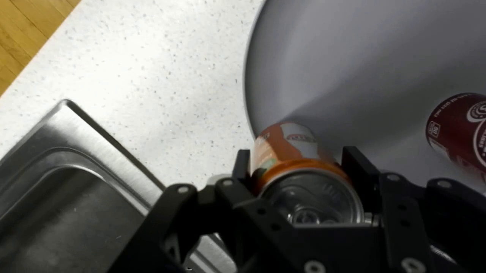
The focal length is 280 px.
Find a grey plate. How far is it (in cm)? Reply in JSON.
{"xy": [357, 63], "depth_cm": 23.2}
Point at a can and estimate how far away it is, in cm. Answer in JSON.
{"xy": [301, 179], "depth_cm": 13.7}
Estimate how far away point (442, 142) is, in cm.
22.3
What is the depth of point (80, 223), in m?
0.383
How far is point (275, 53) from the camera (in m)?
0.232
